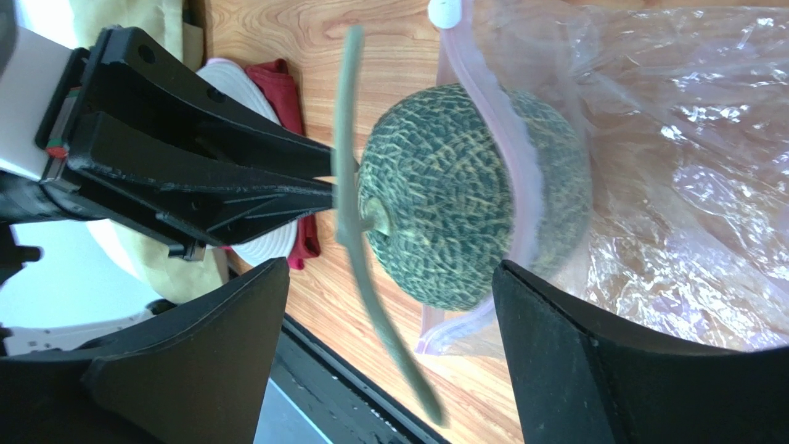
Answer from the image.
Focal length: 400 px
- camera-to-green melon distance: 7 inches.
